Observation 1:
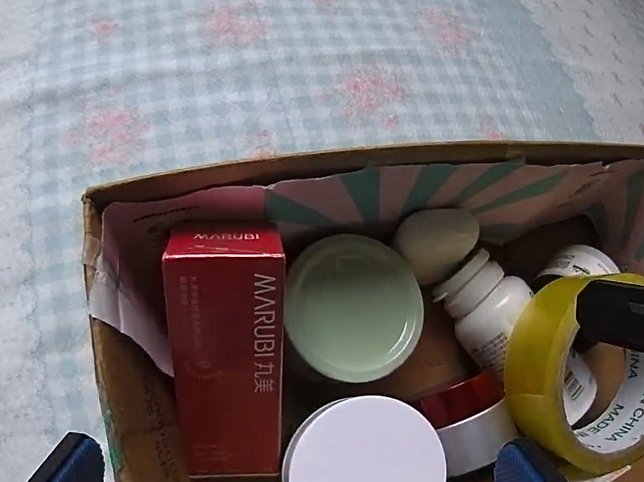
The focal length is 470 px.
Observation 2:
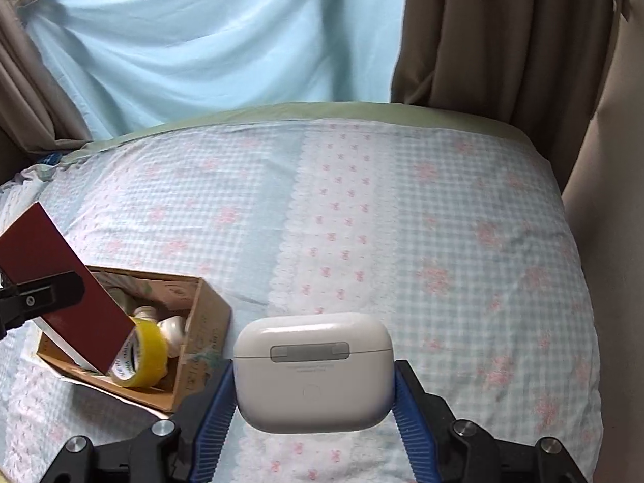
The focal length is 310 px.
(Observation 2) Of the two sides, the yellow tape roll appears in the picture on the left.
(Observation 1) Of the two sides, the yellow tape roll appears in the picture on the right.
